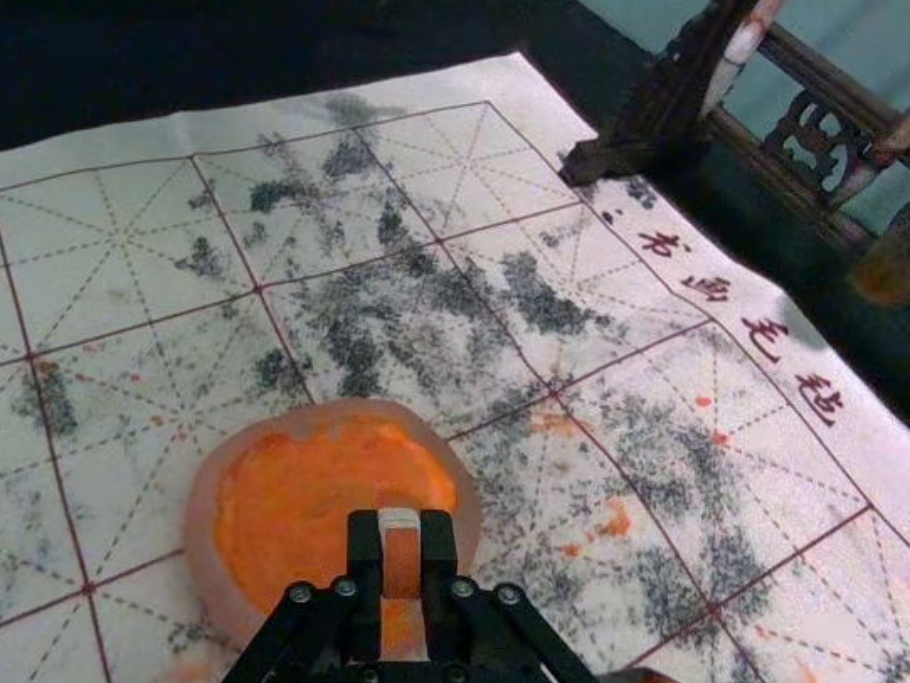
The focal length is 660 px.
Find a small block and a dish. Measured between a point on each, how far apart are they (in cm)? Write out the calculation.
Small block: pixel (402, 569), depth ≈ 14.6 cm
Dish: pixel (320, 493), depth ≈ 23.2 cm
Offset across the image ≈ 2.5 cm
Depth offset = 23.2 − 14.6 = 8.6 cm
Distance = √(offset across the image² + depth offset²) = √(2.5² + 8.6²) = 9.0 cm
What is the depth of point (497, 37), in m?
0.475
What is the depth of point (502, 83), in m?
0.438
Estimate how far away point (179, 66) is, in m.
0.399
